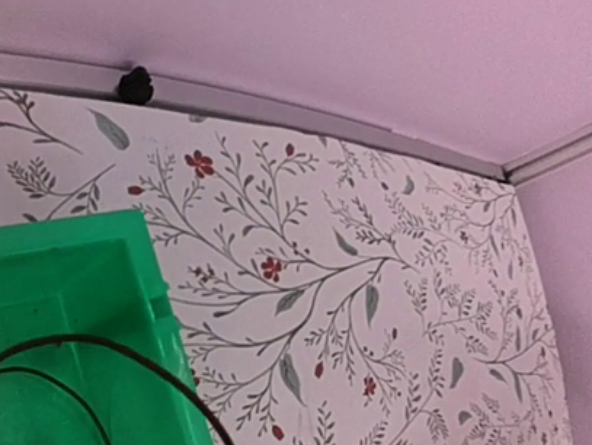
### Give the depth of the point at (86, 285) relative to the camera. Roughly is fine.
181 millimeters

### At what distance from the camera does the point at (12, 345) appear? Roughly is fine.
181 millimeters

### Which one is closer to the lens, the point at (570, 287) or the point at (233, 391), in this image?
the point at (233, 391)

